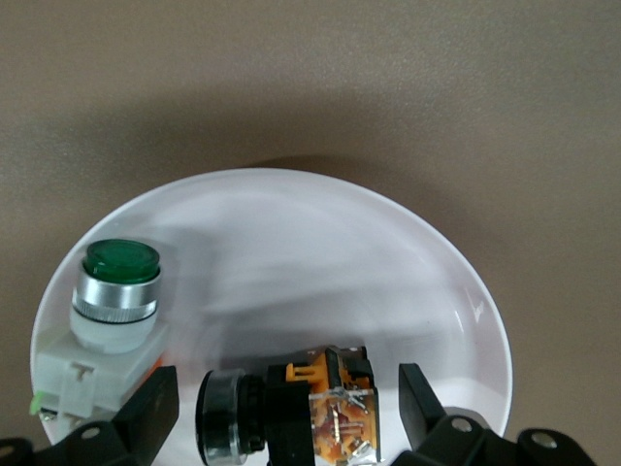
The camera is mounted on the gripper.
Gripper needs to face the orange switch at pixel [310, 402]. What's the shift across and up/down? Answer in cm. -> right: 1.0, down: 0.1
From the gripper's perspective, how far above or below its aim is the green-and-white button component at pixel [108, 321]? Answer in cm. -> up: 3.4
